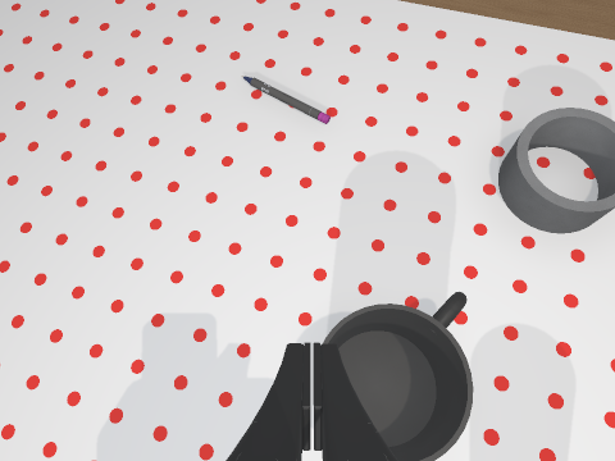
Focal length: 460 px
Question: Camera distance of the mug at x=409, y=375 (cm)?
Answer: 35.7 centimetres

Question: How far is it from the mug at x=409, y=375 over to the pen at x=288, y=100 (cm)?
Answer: 27.7 centimetres

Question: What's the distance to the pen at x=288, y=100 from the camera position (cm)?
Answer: 45.0 centimetres

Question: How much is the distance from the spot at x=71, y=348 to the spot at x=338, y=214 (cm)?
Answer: 25.8 centimetres

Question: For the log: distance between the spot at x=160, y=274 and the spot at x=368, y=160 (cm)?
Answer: 21.6 centimetres

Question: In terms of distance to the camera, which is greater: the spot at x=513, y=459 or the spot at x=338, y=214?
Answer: The spot at x=338, y=214

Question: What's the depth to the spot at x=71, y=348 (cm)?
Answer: 38.9 centimetres

